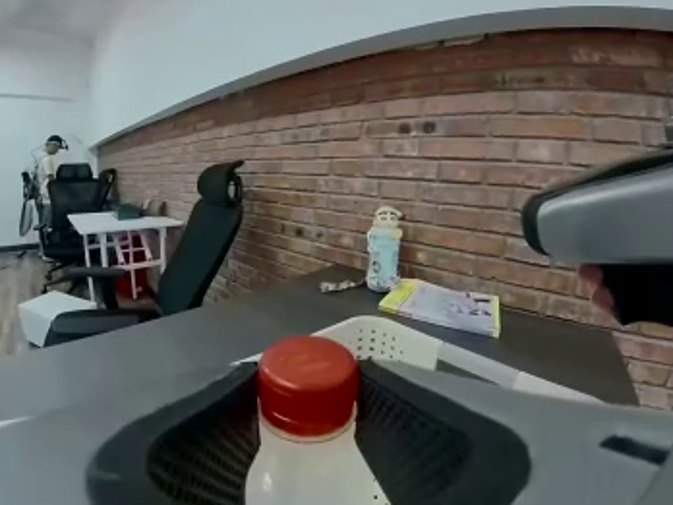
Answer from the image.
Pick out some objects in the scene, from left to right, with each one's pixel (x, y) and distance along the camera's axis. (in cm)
black office chair: [74, 188], 244.7 cm
white table: [99, 225], 155.0 cm
black office chair: [211, 229], 104.0 cm
white blue bottle: [383, 238], 72.9 cm

